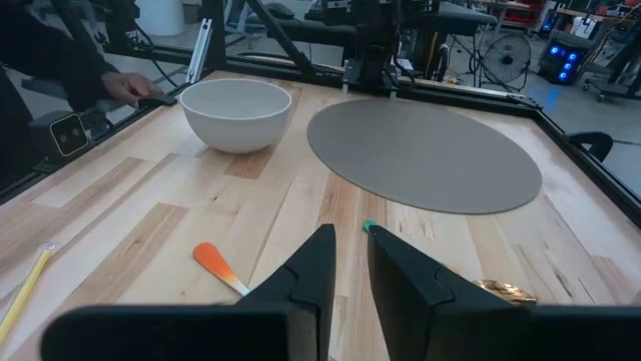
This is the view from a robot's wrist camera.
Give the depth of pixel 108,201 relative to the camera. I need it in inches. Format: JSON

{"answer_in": 14}

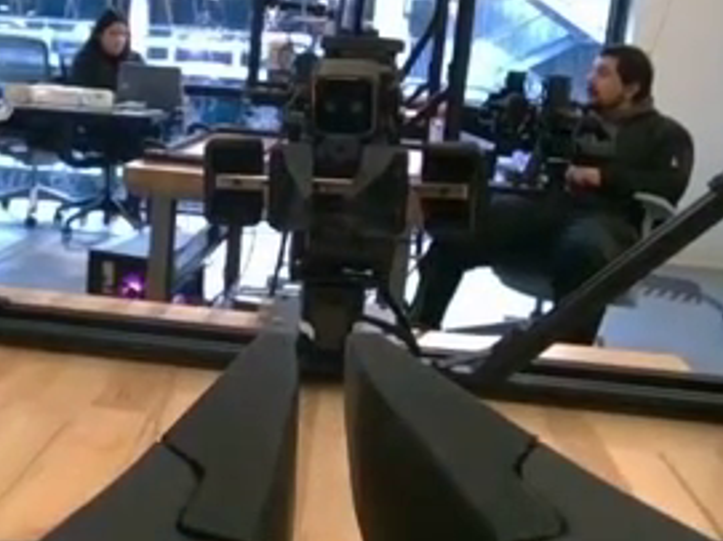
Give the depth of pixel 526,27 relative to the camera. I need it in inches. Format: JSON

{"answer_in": 178}

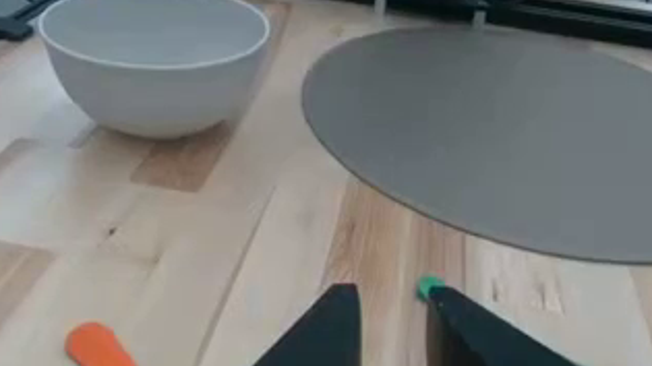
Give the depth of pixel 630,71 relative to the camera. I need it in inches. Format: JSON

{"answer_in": 26}

